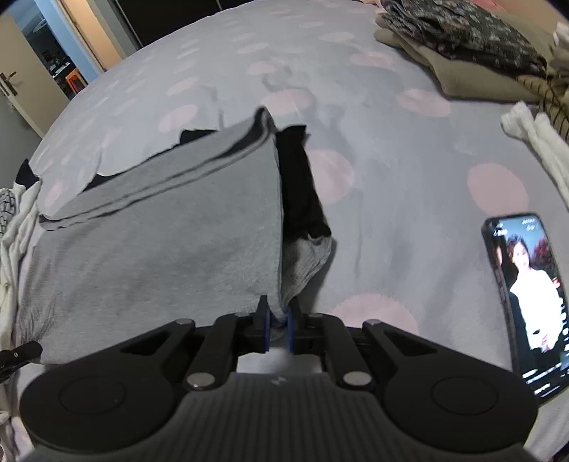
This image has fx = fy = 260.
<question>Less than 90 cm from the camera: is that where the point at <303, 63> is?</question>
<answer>yes</answer>
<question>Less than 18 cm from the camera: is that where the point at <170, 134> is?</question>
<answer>no</answer>
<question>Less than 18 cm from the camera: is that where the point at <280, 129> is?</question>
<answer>no</answer>
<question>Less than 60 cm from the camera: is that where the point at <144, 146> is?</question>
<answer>yes</answer>
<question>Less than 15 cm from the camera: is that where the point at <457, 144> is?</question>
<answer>no</answer>
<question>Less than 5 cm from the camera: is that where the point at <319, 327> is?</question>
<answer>no</answer>
